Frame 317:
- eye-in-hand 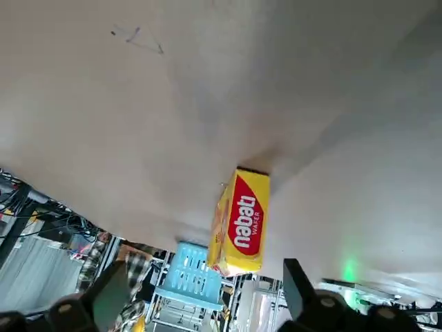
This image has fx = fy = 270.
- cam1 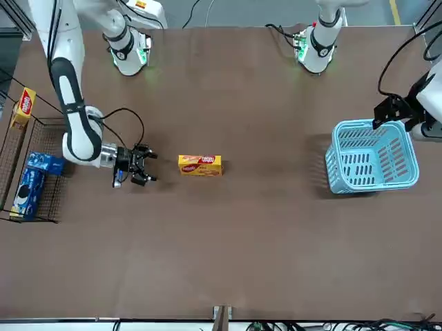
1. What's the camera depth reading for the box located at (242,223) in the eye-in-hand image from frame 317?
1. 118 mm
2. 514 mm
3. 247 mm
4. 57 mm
3.
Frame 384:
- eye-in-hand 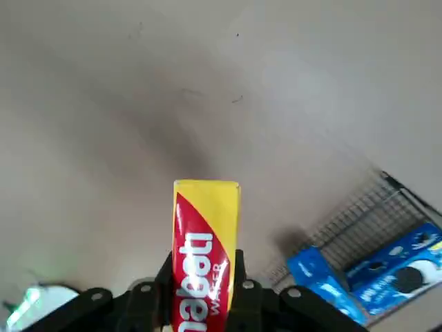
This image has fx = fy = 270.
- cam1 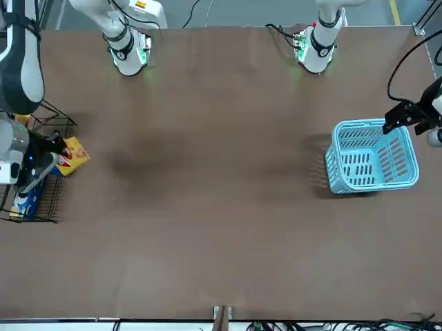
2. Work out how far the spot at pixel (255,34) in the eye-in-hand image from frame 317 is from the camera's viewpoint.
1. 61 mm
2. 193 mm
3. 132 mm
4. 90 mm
3.
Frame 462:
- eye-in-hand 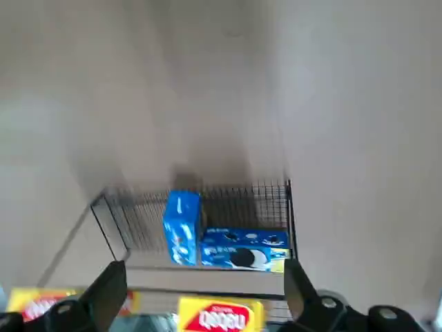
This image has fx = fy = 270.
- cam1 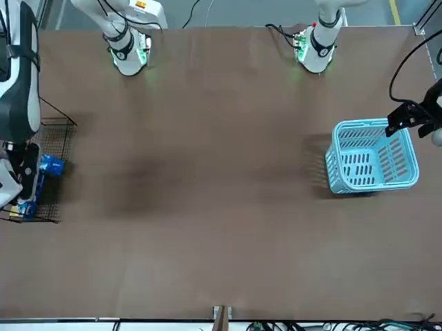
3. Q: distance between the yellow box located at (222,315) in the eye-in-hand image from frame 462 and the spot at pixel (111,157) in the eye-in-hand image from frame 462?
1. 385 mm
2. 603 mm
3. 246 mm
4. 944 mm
1.
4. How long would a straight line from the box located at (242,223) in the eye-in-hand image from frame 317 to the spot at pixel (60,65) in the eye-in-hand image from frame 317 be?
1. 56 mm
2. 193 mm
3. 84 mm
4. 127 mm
2.
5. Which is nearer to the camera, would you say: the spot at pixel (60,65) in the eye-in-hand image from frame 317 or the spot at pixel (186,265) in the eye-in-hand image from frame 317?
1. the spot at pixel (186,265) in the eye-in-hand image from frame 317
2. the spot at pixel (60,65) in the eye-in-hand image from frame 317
2.
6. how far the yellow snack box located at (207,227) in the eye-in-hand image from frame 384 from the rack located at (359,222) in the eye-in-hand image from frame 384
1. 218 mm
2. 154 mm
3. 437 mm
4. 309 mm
3.
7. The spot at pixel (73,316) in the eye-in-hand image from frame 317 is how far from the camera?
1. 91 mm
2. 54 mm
1.
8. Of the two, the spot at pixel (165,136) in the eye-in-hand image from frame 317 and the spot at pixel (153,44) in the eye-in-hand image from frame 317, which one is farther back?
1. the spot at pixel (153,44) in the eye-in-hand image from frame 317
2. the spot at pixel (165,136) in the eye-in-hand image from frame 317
2.
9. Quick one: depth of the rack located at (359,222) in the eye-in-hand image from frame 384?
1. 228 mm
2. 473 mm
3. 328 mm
2.
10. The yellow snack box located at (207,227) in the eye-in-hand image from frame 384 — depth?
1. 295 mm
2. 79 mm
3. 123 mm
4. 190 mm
3.
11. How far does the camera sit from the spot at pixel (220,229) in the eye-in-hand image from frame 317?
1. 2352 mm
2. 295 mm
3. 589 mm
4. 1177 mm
2.
